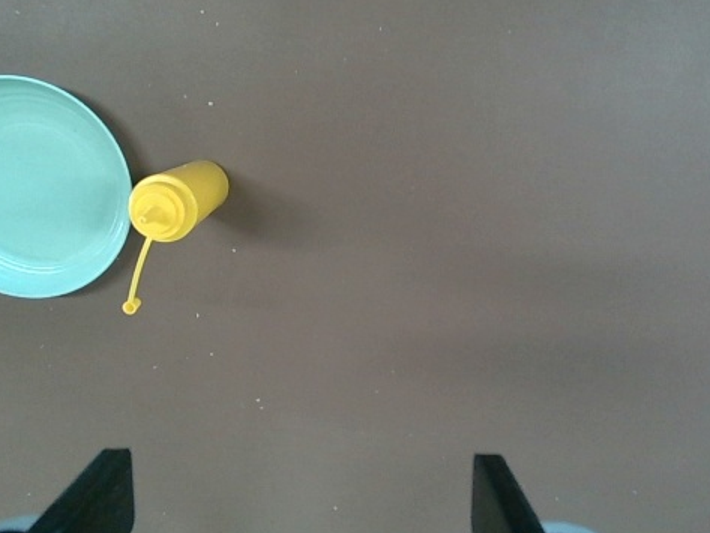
(1) The mint-green plate near (20, 183) vs the yellow squeeze bottle near (177, 198): is the first one farther from the camera? Reply YES or NO.
Solution: YES
(2) What's the camera's distance to the point at (559, 347), in centimeters? Digits only.
Solution: 58.5
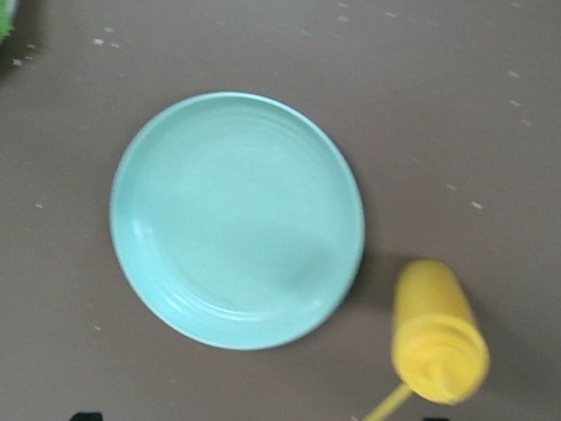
(3) The mint plate near (237, 218) vs the bottle near (439, 330): is the first one farther from the camera? Reply YES or NO.
Solution: YES
(4) What's the camera's distance to the point at (389, 259), in centimeters? Digits only.
Solution: 41.5
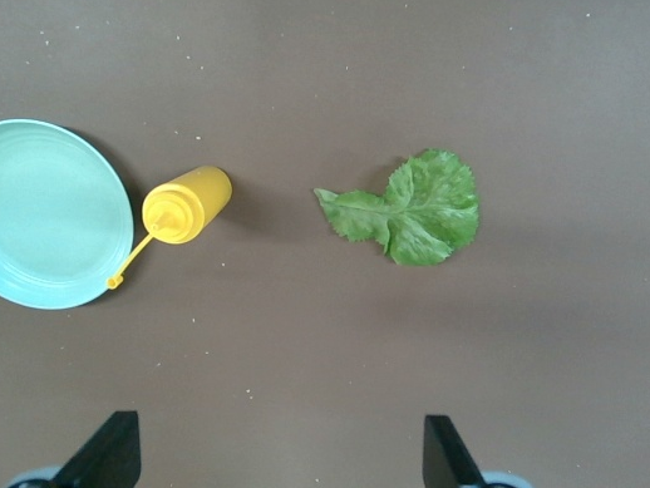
(5) What's the camera's distance to the point at (101, 228), in centimeters? Digits only.
Solution: 50.8
